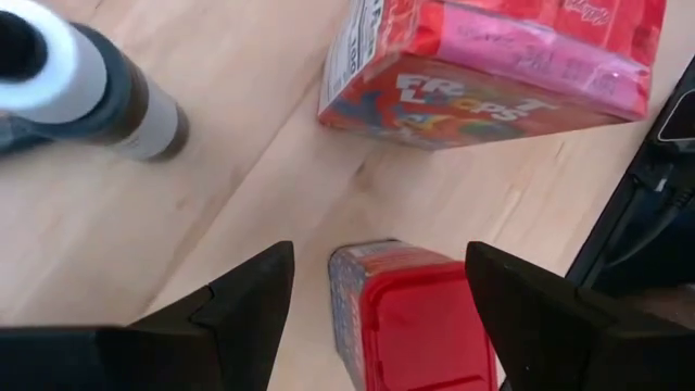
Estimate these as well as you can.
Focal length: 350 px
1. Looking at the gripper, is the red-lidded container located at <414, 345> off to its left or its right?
right
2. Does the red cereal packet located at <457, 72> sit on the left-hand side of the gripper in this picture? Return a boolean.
false
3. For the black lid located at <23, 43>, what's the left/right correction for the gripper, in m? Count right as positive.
-0.084
